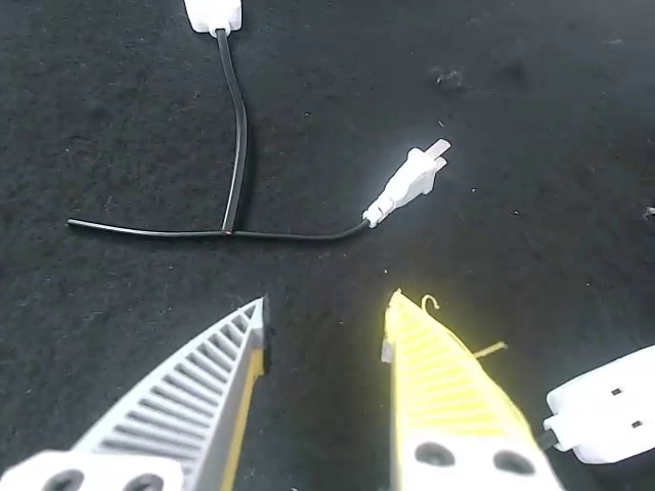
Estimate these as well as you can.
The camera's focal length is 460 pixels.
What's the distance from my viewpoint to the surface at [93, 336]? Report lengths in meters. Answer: 0.175 meters
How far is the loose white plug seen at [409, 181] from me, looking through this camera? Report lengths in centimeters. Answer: 21.2 centimeters
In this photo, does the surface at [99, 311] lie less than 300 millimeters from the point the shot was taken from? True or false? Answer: True
